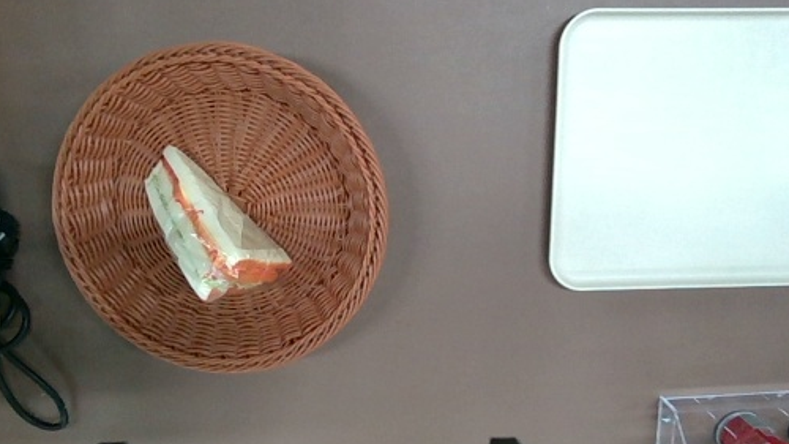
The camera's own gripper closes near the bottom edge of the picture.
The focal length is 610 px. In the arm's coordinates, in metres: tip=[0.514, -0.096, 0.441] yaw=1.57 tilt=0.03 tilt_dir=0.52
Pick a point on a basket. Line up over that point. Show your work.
Basket: pixel (254, 119)
Spot straight below the gripper: (367, 217)
Gap right in the picture ≈ -0.101 m
Gap up in the picture ≈ 0.086 m
Picture right, in the arm's axes = (cos(yaw), sin(yaw)) = (cos(1.57), sin(1.57)) = (0.001, 1.000)
Picture up, in the arm's axes = (-sin(yaw), cos(yaw)) = (-1.000, 0.001)
Move = gap right · picture right + gap up · picture up = -0.101 · (0.001, 1.000) + 0.086 · (-1.000, 0.001) = (-0.086, -0.101) m
Target = tip + move = (0.514, -0.096) + (-0.086, -0.101) = (0.428, -0.197) m
Length of the move = √((-0.086)² + (-0.101)²) = 0.133 m
Lined up before moving (within 0.02 m)? 0.133 ≥ 0.02, so no
